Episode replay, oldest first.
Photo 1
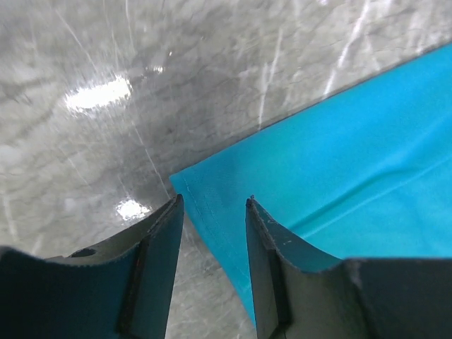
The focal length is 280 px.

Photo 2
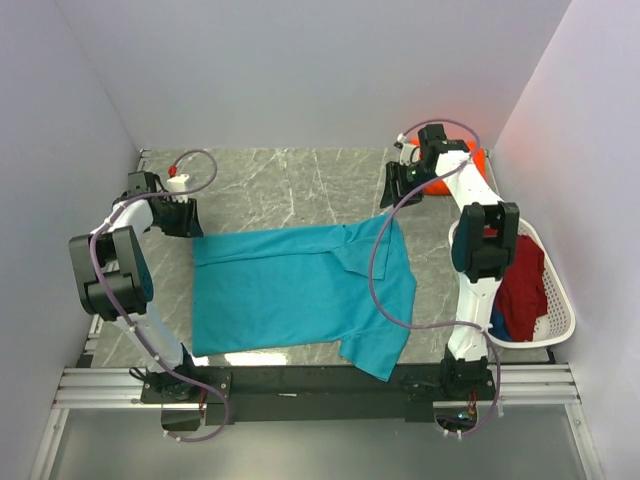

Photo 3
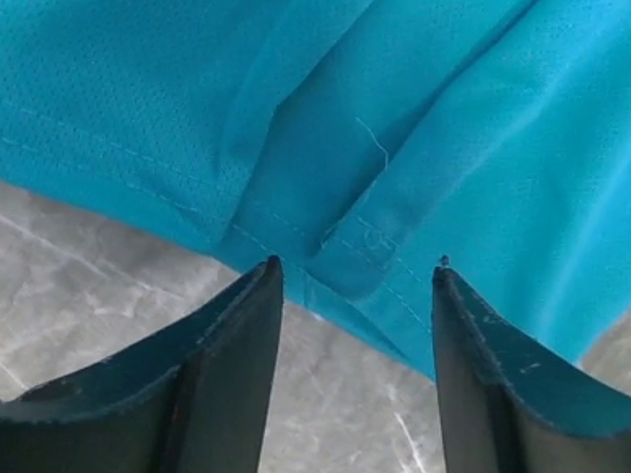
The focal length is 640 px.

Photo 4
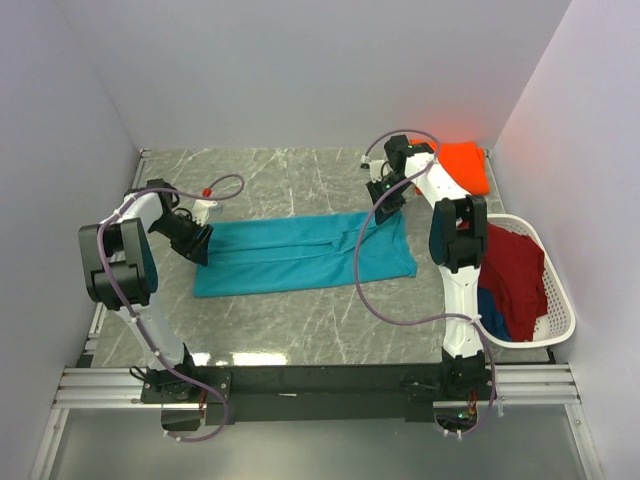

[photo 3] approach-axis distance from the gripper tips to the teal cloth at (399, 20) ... 0.04 metres
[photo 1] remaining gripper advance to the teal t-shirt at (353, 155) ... 0.06 metres
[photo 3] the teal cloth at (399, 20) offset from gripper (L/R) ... 0.01 metres right
